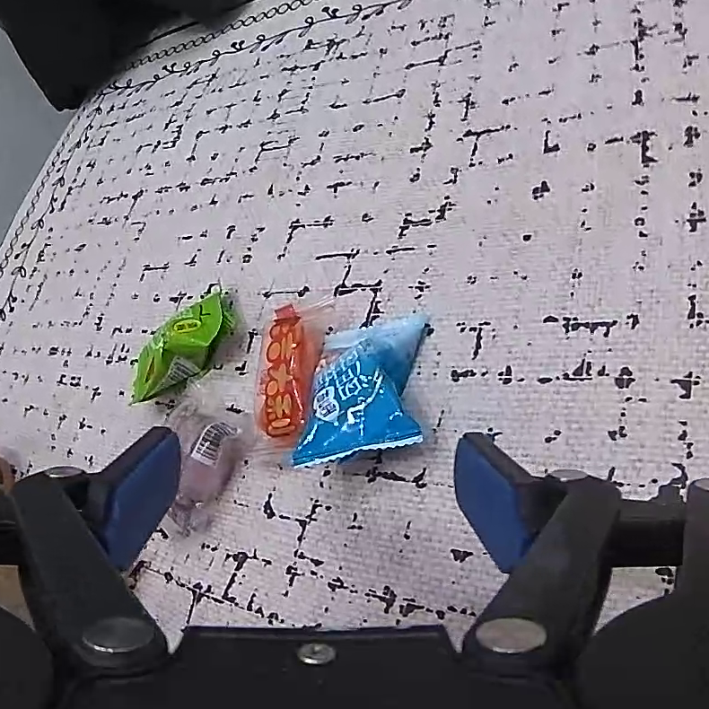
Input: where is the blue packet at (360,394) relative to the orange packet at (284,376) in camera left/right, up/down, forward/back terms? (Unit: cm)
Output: right by 2.7 cm, down by 0.2 cm and back by 2.8 cm
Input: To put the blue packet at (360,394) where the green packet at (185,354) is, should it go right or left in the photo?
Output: left
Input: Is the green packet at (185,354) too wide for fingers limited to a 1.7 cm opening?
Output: yes
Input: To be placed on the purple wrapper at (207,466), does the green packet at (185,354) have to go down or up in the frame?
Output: down
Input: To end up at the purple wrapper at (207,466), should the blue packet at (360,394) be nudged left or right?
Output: left
